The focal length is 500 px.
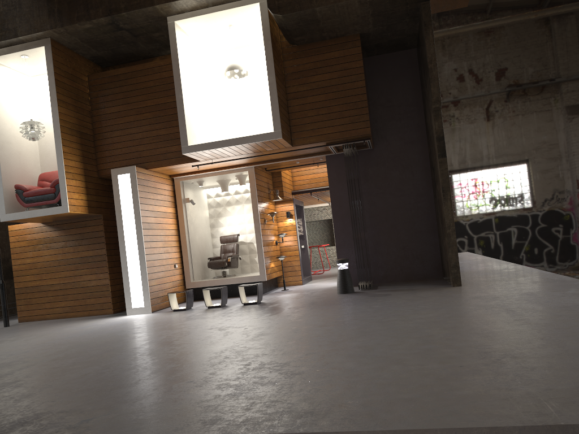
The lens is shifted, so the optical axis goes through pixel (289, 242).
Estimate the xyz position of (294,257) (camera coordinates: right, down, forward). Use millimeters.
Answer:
(142, 422, 13259)

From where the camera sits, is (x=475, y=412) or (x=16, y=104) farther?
(x=16, y=104)

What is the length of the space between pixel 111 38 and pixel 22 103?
8.67 ft

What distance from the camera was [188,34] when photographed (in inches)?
406

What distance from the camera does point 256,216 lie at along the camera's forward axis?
11.7 m

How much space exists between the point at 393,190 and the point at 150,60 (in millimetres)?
6329

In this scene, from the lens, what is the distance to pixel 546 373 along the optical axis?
3.39m

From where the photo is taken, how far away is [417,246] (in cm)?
1105

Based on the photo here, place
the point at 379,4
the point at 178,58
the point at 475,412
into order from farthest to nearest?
the point at 178,58, the point at 379,4, the point at 475,412

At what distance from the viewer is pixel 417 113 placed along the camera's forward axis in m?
11.0

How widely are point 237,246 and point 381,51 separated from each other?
229 inches

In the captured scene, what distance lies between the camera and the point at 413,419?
9.27 feet

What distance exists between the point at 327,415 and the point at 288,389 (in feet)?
2.28

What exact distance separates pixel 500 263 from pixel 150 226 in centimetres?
881

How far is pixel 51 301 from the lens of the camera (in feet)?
37.5

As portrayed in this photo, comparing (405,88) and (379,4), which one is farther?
(405,88)

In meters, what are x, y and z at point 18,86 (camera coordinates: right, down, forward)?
(-5.99, -3.43, 11.06)

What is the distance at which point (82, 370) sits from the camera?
5.23 meters

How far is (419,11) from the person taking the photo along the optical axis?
917 centimetres

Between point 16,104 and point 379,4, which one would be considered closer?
point 379,4

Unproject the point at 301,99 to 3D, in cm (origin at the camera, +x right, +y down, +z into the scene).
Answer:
(25, -288, 1013)

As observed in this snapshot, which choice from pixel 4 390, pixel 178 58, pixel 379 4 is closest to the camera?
pixel 4 390

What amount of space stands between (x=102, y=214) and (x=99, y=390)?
24.6 ft
